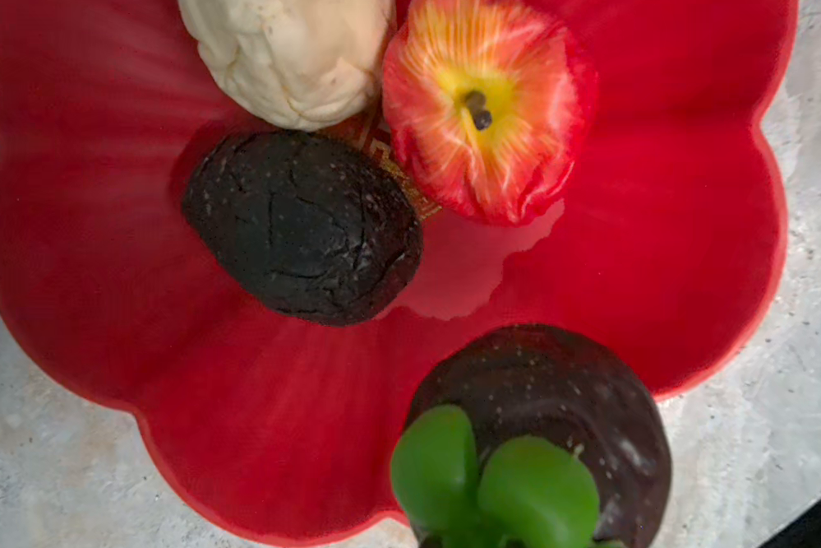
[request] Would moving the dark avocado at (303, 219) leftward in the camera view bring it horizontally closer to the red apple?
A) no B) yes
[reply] A
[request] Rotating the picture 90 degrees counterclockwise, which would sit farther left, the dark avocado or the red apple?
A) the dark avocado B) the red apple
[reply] B
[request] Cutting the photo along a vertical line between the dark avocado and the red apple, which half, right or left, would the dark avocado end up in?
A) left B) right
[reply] A
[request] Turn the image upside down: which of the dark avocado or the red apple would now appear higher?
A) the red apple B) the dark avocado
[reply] B
